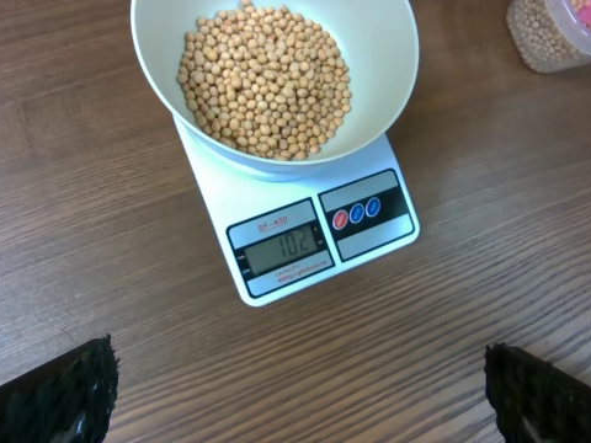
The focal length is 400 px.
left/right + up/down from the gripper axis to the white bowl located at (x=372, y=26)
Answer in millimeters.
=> 42 millimeters to the right and 73 millimeters up.
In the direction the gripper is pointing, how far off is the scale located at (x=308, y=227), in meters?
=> Approx. 0.197 meters.
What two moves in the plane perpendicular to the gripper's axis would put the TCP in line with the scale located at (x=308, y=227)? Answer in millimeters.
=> 2 millimeters to the left and 63 millimeters down.
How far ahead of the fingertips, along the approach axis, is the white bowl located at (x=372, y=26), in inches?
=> Approx. 9.4 inches.
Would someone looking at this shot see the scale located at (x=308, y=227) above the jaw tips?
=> Yes.
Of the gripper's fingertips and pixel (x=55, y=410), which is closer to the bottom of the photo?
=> Pixel (x=55, y=410).
